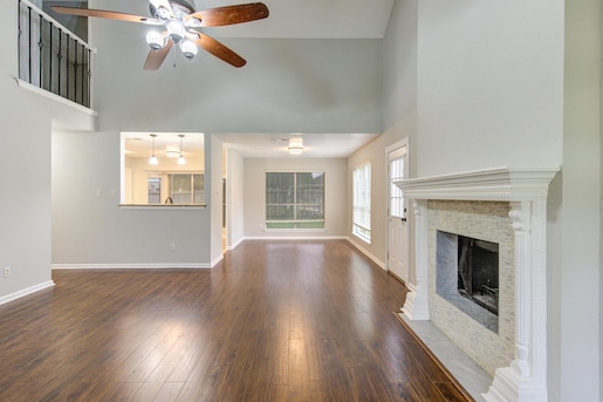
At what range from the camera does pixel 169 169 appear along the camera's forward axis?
9.83 metres

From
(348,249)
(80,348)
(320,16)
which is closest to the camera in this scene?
(80,348)

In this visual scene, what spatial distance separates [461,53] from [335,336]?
2.60m

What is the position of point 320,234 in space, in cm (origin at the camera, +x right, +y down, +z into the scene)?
(53, 100, 853)

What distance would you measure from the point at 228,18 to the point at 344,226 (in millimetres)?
6676

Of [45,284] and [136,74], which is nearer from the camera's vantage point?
[45,284]

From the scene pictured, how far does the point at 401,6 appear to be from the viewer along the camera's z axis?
13.5 ft

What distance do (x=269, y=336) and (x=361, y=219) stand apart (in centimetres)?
491

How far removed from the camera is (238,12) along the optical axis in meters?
2.50

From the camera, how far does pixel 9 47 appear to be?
3.37m

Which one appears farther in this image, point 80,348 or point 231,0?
point 231,0

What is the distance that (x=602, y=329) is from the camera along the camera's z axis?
1.50 m

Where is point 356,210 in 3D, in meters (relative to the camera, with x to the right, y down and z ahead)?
(1.40, 0.24, 7.49)

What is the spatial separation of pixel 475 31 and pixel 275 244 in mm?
6307

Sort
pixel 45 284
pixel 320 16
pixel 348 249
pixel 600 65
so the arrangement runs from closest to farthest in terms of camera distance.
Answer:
pixel 600 65, pixel 45 284, pixel 320 16, pixel 348 249

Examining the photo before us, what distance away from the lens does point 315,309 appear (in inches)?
126

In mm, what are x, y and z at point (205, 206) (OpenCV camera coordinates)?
(-1692, 101, 5003)

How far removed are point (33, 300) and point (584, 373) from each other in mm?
5053

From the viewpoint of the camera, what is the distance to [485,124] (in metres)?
2.06

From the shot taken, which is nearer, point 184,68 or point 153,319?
point 153,319

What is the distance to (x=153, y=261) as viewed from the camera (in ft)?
16.4

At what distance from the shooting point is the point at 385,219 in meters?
4.96

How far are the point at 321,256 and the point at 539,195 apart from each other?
4.78m
